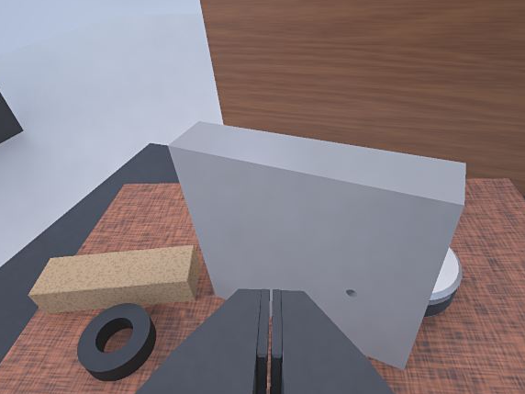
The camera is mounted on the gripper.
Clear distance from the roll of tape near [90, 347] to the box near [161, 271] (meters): 0.008
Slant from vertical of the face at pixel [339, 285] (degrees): 0
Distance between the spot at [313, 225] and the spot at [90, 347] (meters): 0.226
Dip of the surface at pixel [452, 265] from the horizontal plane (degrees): 0
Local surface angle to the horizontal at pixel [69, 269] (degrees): 0
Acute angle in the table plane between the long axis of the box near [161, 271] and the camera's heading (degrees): 87
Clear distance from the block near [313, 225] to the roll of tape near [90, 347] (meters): 0.062
